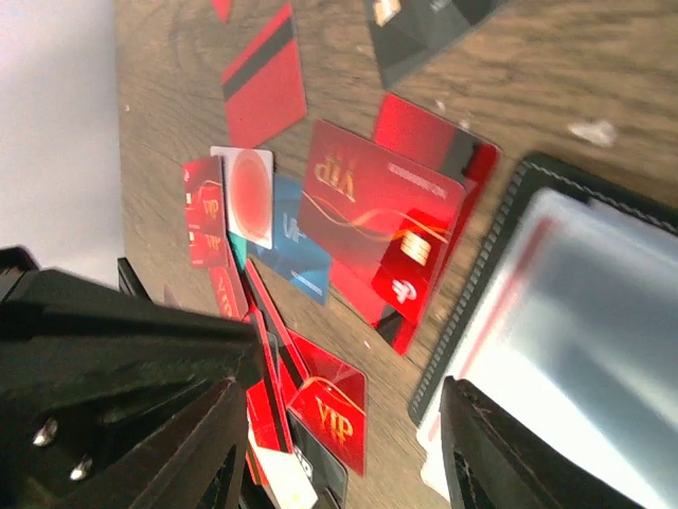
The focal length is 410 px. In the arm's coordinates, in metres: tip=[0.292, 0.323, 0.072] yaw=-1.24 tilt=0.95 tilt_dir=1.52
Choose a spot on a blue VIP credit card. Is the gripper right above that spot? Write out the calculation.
Blue VIP credit card: pixel (298, 259)
Where the gripper would land: (465, 357)
Offset right in the image ≈ -0.109 m
Offset up in the image ≈ 0.016 m
Image right, in the arm's axes = (cos(yaw), sin(yaw)) = (cos(-1.24), sin(-1.24)) = (0.325, -0.946)
Image up, in the arm's axes = (-sin(yaw), cos(yaw)) = (0.946, 0.325)
Move = offset right × image right + offset up × image up = -0.109 × (0.325, -0.946) + 0.016 × (0.946, 0.325) = (-0.020, 0.108) m
New position = tip + move = (0.292, 0.323) + (-0.020, 0.108) = (0.272, 0.431) m
Distance to move = √((-0.020)² + 0.108²) = 0.110 m
Lined up (within 0.02 m)? 0.110 ≥ 0.02, so no
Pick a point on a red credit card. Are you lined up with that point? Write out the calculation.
Red credit card: pixel (389, 238)
Where the gripper would land: (465, 357)
Offset right in the image ≈ -0.042 m
Offset up in the image ≈ 0.031 m
Image right, in the arm's axes = (cos(yaw), sin(yaw)) = (cos(-1.24), sin(-1.24)) = (0.325, -0.946)
Image up, in the arm's axes = (-sin(yaw), cos(yaw)) = (0.946, 0.325)
Move = offset right × image right + offset up × image up = -0.042 × (0.325, -0.946) + 0.031 × (0.946, 0.325) = (0.016, 0.050) m
New position = tip + move = (0.292, 0.323) + (0.016, 0.050) = (0.308, 0.373) m
Distance to move = √(0.016² + 0.050²) = 0.052 m
Lined up (within 0.02 m)? 0.052 ≥ 0.02, so no
